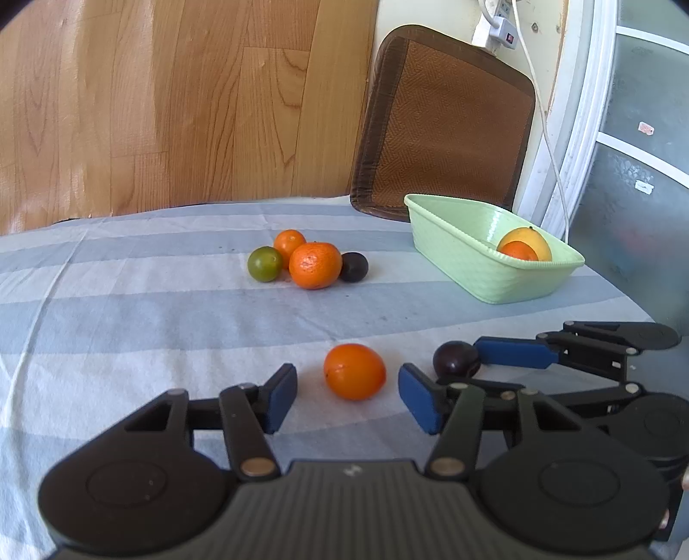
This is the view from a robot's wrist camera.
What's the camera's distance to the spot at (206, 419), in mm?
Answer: That's 87 millimeters.
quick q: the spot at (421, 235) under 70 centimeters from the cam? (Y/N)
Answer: Y
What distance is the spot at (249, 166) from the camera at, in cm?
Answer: Roughly 40.6 centimeters.
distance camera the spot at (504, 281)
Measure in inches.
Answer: Close to 9.8 inches.
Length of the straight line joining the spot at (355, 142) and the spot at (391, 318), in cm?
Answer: Best guess: 32.4 centimeters.
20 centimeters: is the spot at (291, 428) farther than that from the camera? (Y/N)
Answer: N
